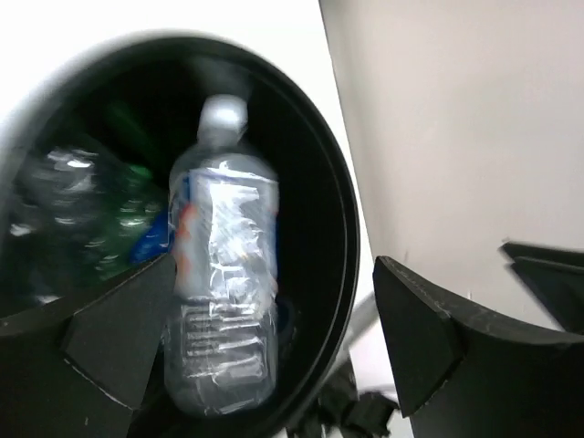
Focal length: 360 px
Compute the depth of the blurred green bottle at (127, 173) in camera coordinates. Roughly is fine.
Depth: 300 mm.
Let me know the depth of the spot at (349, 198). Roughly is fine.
It's roughly 278 mm from the lens.
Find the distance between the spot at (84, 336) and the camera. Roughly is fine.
The depth is 85 mm.
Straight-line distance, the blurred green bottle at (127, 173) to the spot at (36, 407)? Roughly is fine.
Somewhere around 256 mm.
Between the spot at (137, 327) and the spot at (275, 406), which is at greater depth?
It's the spot at (275, 406).
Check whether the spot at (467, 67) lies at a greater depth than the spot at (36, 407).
Yes.
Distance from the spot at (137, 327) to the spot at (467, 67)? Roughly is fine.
It's about 692 mm.
